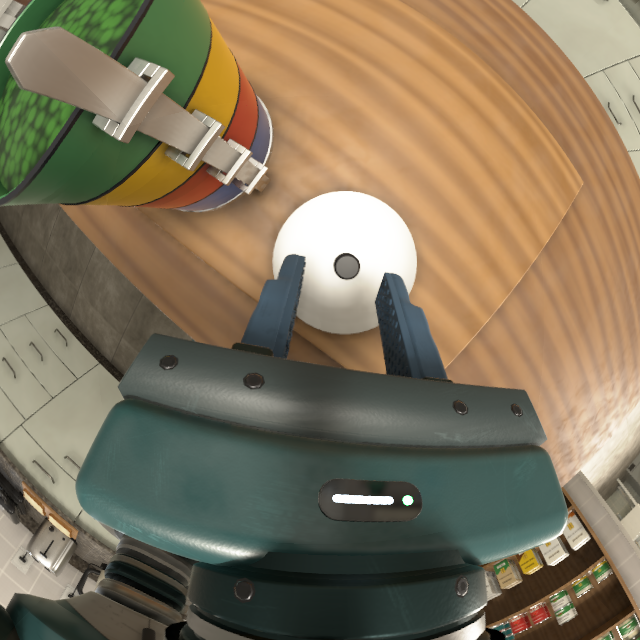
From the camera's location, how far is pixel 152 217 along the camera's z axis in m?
0.24

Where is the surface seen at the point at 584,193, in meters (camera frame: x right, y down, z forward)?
(0.329, -0.157, 0.220)

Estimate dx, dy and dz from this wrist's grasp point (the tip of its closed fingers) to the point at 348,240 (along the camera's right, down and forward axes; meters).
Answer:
(0.012, -0.046, 0.084)

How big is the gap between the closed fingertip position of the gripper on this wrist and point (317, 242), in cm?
9.7

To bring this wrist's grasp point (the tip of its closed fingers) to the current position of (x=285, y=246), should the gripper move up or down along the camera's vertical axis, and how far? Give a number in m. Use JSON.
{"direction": "up", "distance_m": 0.041}

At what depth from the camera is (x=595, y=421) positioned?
0.33 m

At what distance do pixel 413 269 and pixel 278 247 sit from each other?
4.75 inches

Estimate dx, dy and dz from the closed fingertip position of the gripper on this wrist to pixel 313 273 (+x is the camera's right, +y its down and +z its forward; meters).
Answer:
(-0.017, -0.019, 0.094)

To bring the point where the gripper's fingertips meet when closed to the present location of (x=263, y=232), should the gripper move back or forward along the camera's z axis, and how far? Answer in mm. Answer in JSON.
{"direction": "forward", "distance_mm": 93}

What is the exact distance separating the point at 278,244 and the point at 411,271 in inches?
4.70

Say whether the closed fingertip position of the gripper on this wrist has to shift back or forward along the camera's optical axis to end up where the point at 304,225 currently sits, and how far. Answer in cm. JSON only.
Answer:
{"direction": "forward", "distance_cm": 8.1}

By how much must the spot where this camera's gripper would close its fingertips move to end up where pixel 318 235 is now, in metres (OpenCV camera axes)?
(-0.013, -0.050, 0.083)

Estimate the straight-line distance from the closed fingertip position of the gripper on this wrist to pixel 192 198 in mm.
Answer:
119

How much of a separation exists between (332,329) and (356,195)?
12.1 cm

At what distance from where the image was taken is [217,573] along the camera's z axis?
3.0cm

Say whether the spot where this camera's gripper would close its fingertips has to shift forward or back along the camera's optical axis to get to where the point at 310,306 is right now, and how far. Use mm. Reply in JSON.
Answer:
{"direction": "forward", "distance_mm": 103}

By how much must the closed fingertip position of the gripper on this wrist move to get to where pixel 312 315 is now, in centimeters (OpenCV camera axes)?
(-1.8, 1.8, 10.6)

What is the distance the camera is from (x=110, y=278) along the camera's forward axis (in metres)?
1.14

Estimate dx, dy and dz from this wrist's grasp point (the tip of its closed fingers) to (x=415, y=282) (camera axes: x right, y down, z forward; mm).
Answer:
(77, -13, 104)

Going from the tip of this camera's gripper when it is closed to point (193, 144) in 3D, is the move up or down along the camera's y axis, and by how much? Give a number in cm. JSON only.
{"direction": "up", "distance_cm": 5.0}
